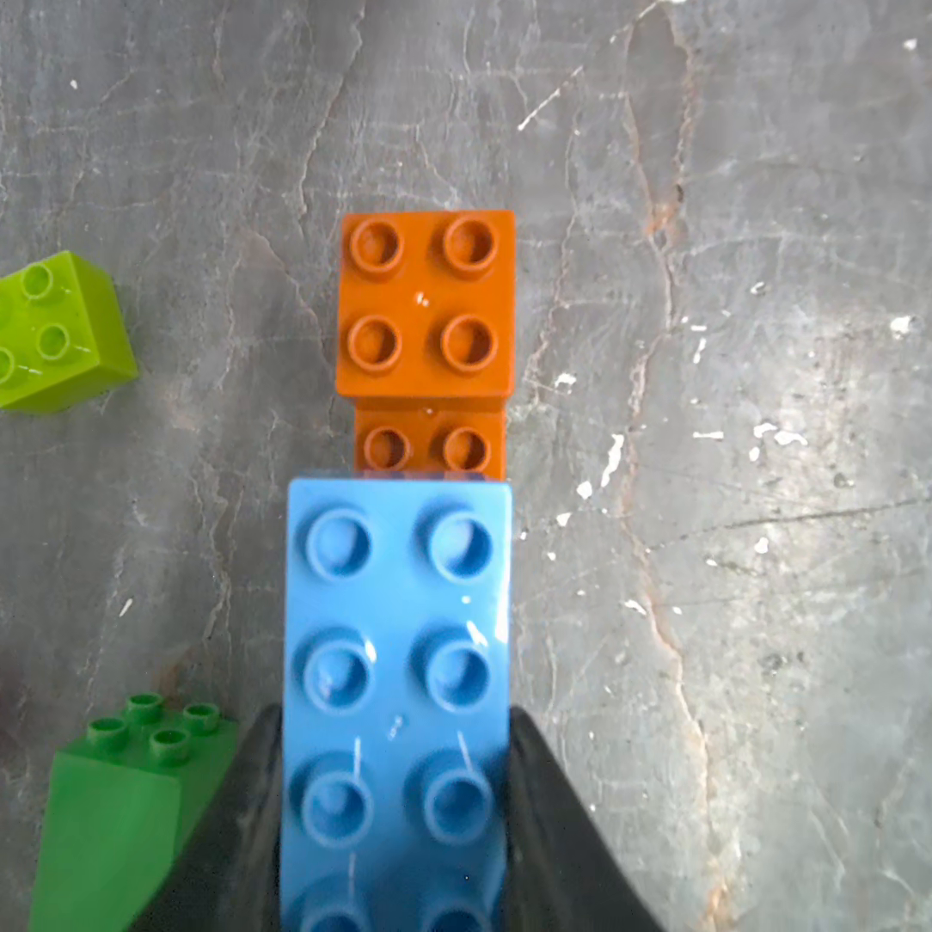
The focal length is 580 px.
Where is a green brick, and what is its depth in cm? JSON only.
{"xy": [50, 324], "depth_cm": 14.8}
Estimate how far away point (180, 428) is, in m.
0.167
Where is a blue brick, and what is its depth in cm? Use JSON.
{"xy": [399, 550], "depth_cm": 8.0}
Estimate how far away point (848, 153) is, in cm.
15.2
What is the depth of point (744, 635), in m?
0.146
